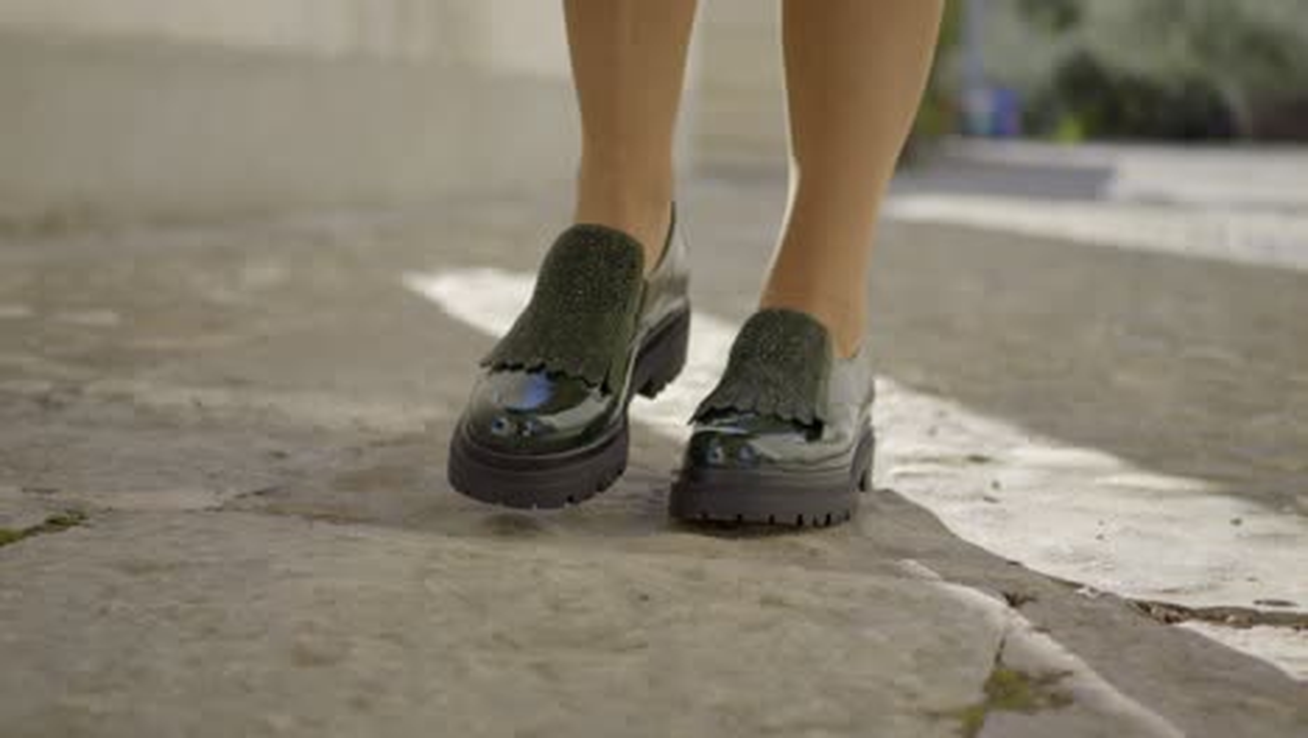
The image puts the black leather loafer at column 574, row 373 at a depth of 1.5 m.
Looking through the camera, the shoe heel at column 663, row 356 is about 1.6 m away.
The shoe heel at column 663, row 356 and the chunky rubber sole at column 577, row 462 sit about 0.2 m from each other.
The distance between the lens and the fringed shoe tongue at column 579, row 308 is 1.5 m.
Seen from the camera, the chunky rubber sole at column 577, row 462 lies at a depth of 1.4 m.
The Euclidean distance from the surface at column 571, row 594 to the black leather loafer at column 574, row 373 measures 0.2 m.
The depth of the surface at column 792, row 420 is 1.5 m.
